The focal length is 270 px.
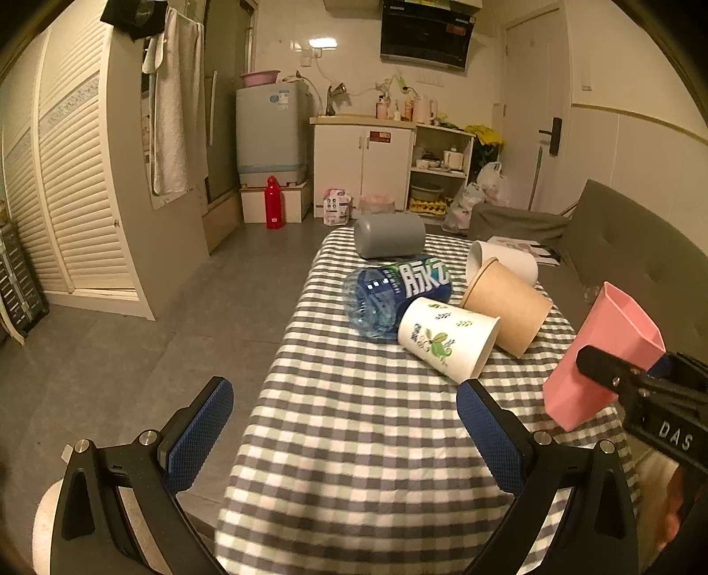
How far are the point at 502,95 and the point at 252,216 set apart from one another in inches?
94.62

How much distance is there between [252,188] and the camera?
1.85 m

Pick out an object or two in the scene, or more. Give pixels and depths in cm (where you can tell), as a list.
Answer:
- desk (354, 442): 18.7 cm
- blue water bottle (396, 294)
- white cup (505, 263)
- floral paper cup (447, 339): 21.4 cm
- brown paper cup (509, 308): 23.6 cm
- grey cup (390, 235): 40.1 cm

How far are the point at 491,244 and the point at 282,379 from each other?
32.6 cm

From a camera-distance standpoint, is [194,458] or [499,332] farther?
[499,332]

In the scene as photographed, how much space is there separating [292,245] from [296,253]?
13.0 cm

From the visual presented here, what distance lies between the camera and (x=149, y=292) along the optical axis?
38.77 inches

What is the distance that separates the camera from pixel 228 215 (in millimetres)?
1757

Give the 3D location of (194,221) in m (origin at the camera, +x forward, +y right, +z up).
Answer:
(1.306, -0.830, 0.454)

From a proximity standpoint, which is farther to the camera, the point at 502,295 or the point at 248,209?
the point at 248,209

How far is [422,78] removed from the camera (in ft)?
5.40

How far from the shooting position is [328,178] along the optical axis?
1.89 meters

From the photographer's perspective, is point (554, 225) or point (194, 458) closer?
point (194, 458)

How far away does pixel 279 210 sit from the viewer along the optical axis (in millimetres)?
1841

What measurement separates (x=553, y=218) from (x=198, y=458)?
1537 mm

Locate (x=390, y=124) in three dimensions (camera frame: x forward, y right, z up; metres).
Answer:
(1.621, 0.329, 1.268)

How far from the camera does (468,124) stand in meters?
1.83

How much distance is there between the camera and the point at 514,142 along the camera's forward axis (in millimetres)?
1526
